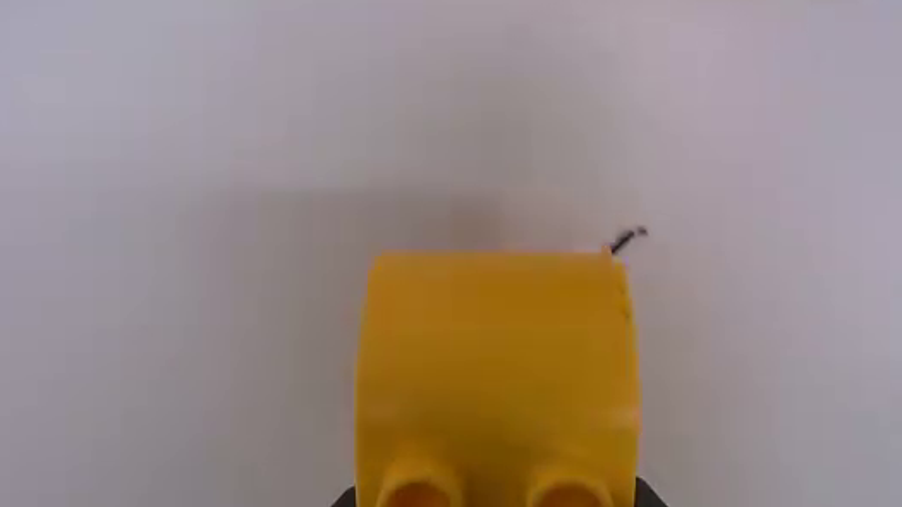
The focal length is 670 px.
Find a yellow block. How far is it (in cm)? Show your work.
Pixel: (499, 373)
Edge pixels: (358, 467), (634, 467)
Size in pixels = 634 - 358 = 276 px
Actual size: about 3.0 cm
Depth = focal length * actual size / size in pixels = 670 * 3.0 / 276 = 7.3 cm
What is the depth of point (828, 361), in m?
0.110
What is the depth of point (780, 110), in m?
0.100
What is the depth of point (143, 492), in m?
0.119
